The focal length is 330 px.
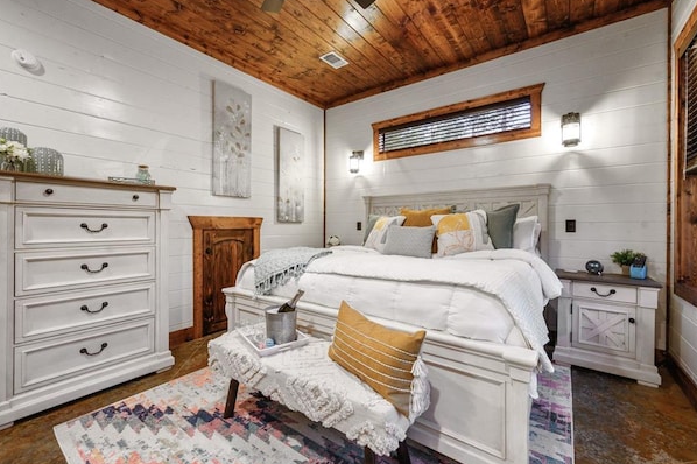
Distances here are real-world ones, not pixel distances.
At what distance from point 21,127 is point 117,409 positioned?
1953 mm

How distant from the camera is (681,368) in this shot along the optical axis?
222 centimetres

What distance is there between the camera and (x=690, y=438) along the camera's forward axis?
1674mm

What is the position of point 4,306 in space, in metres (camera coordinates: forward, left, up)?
(1.79, 1.91, -0.41)

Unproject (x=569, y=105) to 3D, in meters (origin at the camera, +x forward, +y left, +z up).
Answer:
(2.96, -2.00, 1.15)

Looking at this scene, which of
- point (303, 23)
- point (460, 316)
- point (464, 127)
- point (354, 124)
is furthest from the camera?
point (354, 124)

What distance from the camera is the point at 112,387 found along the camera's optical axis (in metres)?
2.19

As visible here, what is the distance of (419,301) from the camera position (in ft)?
5.32

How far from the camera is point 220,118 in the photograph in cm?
334

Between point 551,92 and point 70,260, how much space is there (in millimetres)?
4069

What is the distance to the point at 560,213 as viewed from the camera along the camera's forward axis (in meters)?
2.97

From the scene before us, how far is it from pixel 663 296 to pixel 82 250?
424 cm

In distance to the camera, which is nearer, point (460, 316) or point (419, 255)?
point (460, 316)

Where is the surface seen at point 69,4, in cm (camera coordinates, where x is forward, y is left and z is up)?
(237, 205, 168)

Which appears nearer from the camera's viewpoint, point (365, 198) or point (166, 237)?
point (166, 237)

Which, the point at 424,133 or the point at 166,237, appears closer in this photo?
the point at 166,237

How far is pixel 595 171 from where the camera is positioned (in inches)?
111

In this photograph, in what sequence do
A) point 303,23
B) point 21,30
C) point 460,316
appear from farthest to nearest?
point 303,23, point 21,30, point 460,316

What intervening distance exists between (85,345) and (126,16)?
8.46 ft

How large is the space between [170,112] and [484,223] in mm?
2970

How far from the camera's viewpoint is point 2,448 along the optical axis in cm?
161

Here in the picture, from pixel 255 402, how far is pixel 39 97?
2546mm

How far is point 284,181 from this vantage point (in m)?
4.07
